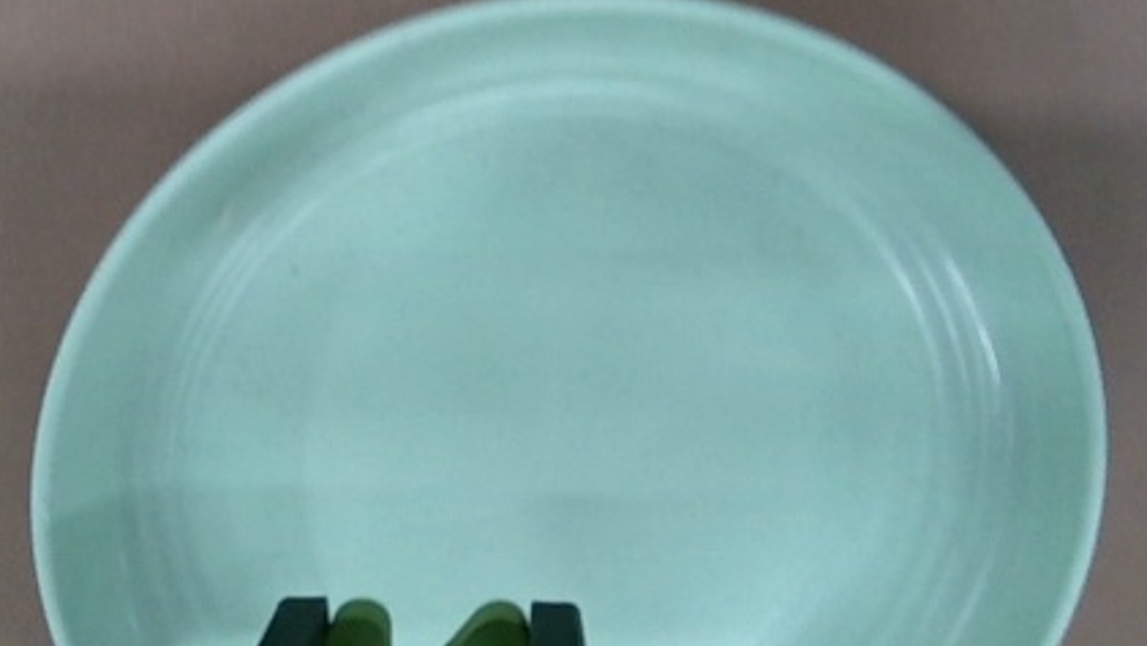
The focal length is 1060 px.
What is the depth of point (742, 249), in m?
0.201
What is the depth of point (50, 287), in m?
0.200
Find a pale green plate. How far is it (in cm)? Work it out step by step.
Position in the image: (614, 301)
Opposite edges: (65, 339), (1102, 427)
Size in pixels = √((1102 - 65)² + (427 - 339)²) = 1041 px
Actual size ≈ 18.3 cm
Depth = focal length · actual size / size in pixels = 1060 · 18.3 / 1041 = 18.6 cm
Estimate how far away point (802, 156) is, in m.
0.192
